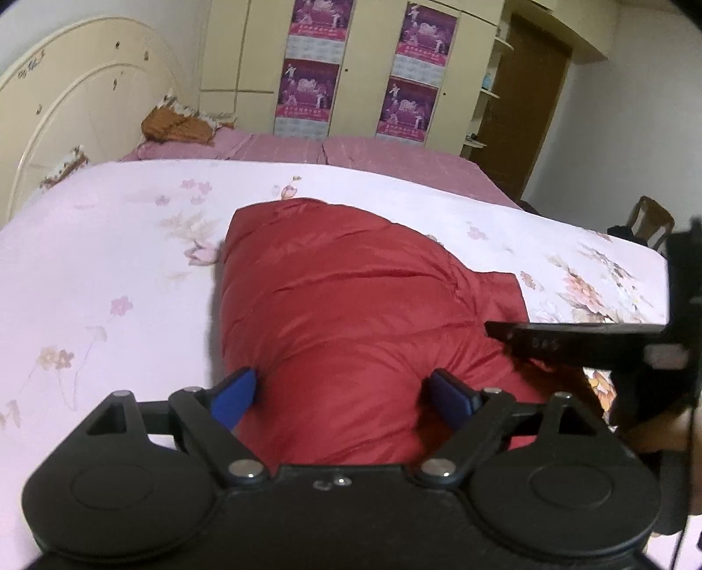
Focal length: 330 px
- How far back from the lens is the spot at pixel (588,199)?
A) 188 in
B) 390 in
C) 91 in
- C) 91 in
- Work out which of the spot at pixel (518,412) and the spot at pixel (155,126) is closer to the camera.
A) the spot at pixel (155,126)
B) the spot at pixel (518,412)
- B) the spot at pixel (518,412)
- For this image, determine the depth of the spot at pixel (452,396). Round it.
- 5 in
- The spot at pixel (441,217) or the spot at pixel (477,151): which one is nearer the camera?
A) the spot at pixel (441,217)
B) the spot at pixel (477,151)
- A) the spot at pixel (441,217)
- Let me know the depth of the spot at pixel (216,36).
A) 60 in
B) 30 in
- A) 60 in
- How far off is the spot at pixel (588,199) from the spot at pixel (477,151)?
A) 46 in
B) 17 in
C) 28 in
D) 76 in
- A) 46 in
